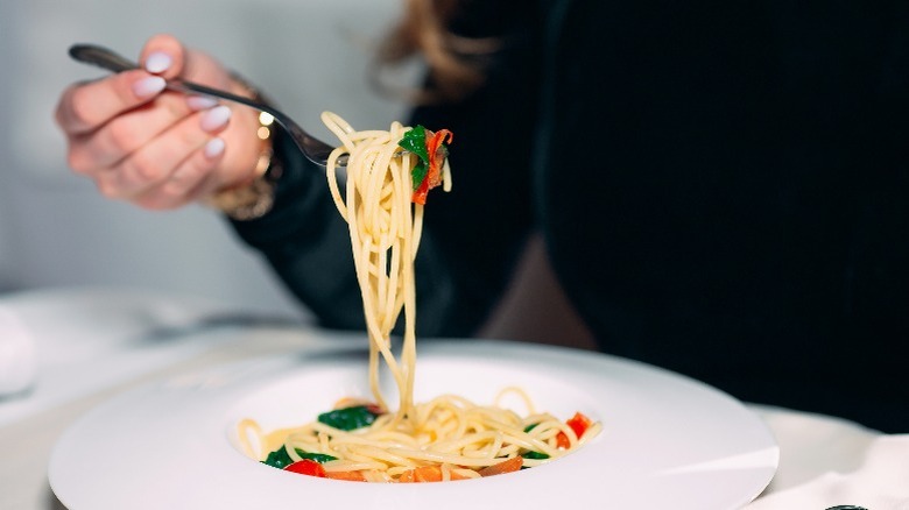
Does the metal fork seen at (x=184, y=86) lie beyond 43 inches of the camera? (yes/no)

No.

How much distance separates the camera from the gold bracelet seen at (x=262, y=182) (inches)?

29.1 inches or so.

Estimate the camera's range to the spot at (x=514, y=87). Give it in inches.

Estimated at 36.2 inches.

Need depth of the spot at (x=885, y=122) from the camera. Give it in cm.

The camera is 69.9 centimeters from the spot at (x=885, y=122).

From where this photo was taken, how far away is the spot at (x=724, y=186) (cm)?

I'd say 74.6 centimeters.

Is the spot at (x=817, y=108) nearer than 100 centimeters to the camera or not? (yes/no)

Yes.

